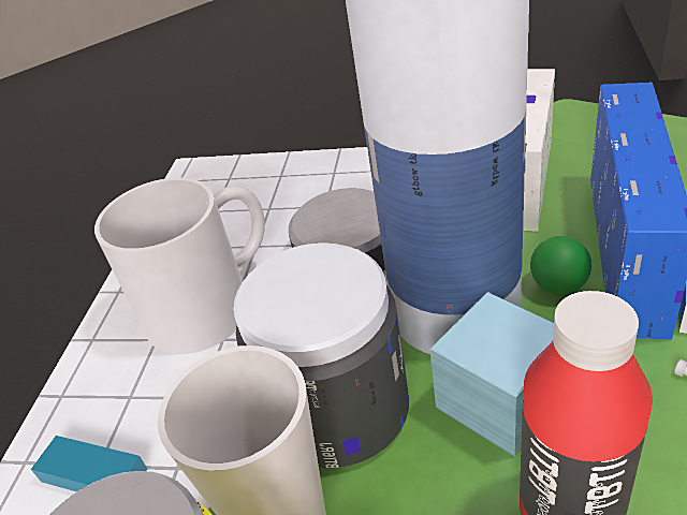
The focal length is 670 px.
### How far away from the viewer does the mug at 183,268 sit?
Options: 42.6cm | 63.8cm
42.6cm

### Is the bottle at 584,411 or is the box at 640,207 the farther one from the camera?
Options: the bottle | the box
the box

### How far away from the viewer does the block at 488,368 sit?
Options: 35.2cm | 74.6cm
35.2cm

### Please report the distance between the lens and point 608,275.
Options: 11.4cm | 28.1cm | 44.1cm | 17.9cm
44.1cm

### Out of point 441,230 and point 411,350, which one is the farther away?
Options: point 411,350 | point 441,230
point 411,350

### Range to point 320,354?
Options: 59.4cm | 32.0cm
32.0cm

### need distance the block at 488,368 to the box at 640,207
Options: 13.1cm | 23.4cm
13.1cm

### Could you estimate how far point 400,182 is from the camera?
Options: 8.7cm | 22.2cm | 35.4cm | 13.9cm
35.4cm

